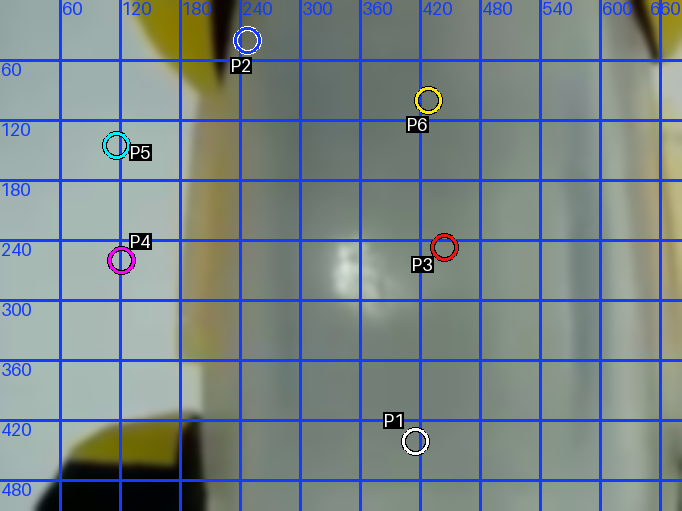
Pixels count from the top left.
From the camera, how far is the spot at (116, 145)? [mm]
207 millimeters
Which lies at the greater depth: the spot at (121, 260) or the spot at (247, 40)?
the spot at (121, 260)
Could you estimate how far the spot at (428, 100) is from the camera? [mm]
152 millimeters
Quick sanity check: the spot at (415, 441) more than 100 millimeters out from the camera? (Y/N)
Y
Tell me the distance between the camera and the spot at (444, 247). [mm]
148 millimeters
